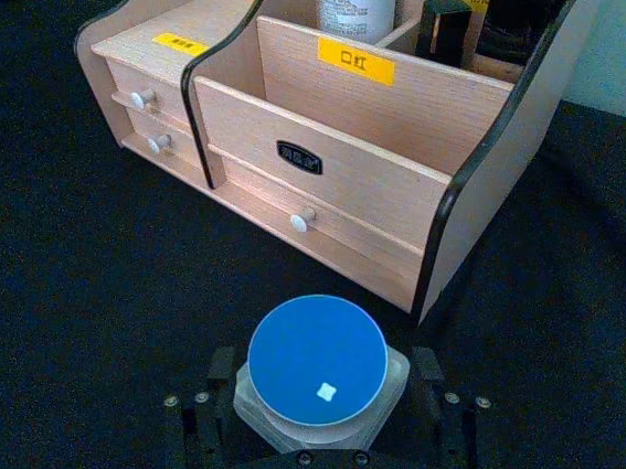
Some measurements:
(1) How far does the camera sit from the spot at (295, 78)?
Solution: 27.4 cm
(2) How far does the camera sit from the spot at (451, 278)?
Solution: 24.9 cm
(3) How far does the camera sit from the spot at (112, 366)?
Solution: 22.6 cm
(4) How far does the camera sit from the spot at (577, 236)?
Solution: 26.6 cm
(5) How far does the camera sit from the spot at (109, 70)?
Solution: 30.9 cm
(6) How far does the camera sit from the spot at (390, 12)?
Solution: 24.8 cm
